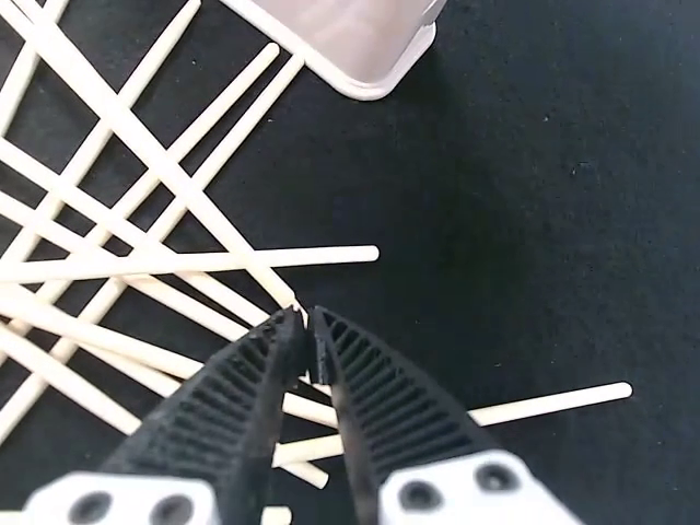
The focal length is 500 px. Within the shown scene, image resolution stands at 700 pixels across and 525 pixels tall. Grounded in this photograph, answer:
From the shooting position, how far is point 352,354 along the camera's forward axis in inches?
4.67

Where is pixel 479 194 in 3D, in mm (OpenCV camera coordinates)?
(58, -26, 212)

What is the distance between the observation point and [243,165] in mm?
187

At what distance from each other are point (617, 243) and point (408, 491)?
0.190m

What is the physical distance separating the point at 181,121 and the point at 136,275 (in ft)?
0.202

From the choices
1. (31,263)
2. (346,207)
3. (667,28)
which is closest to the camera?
(31,263)

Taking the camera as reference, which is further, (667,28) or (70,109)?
(667,28)

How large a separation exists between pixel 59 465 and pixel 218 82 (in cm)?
14.2

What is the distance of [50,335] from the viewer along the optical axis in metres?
0.151

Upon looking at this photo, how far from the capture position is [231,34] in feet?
0.673

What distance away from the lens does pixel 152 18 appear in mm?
198

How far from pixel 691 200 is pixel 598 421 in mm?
129

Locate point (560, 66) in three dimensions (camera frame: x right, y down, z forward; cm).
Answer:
(11.0, -9.6, 25.3)

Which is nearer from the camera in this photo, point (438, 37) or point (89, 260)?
point (89, 260)

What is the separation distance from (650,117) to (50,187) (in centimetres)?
27.6

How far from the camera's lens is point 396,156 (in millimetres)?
207

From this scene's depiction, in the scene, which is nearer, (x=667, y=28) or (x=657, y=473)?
(x=657, y=473)

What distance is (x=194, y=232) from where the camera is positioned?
173mm

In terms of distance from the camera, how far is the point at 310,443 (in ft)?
0.526

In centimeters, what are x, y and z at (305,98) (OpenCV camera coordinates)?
(-1.6, -6.4, 20.5)

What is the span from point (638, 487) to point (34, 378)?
0.694ft

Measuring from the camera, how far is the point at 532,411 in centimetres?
18.5

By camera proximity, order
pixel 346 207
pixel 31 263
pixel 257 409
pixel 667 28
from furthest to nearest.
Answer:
pixel 667 28 → pixel 346 207 → pixel 31 263 → pixel 257 409
